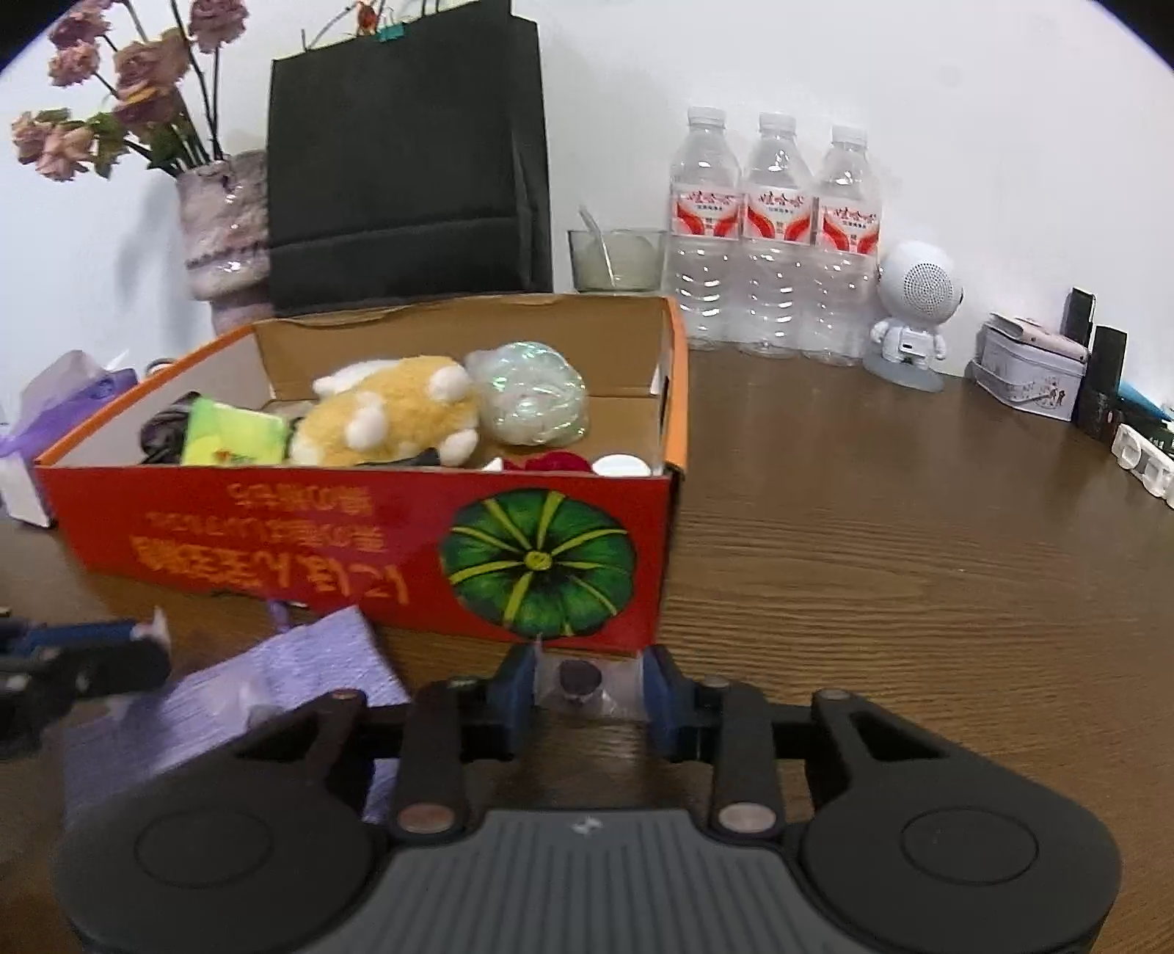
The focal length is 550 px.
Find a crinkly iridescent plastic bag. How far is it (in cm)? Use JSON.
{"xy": [532, 392], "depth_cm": 27.4}
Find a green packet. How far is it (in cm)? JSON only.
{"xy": [226, 435], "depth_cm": 20.0}
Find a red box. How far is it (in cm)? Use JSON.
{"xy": [560, 558], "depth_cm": 15.5}
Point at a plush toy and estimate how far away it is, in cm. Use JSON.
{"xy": [413, 405], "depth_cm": 24.2}
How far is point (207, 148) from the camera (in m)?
0.359
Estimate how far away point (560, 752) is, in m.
0.150
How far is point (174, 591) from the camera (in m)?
0.203
